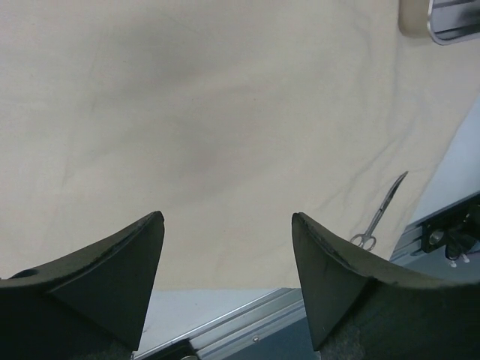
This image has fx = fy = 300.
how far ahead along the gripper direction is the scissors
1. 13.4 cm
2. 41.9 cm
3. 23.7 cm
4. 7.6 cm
1
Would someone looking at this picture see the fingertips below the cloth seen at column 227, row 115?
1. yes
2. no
1
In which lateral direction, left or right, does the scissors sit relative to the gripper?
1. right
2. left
1
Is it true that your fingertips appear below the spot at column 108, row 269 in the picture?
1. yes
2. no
2
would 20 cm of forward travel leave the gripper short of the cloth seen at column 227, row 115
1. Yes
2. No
2
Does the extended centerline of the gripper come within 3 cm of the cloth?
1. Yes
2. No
2
